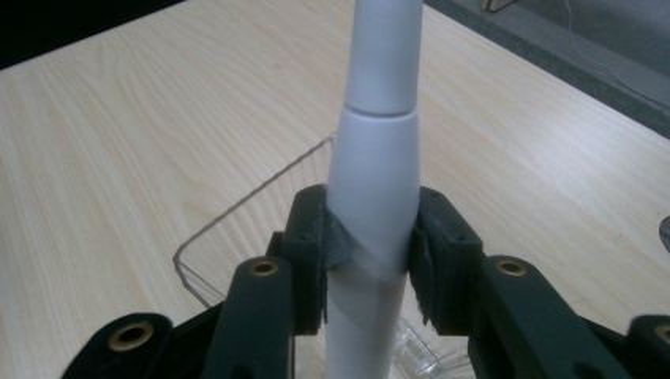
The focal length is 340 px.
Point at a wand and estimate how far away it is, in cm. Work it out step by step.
Position in the image: (372, 196)
Endpoints: (327, 188), (419, 190)
Apparent span = sqrt((419 - 327)^2 + (190 - 188)^2) = 92 px
Actual span ≈ 2.3 cm
Distance from the camera = focal length * actual span / apparent span = 340 * 2.3 / 92 = 8.5 cm
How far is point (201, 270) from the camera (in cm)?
24.1
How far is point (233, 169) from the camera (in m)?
0.289
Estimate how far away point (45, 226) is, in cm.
26.4
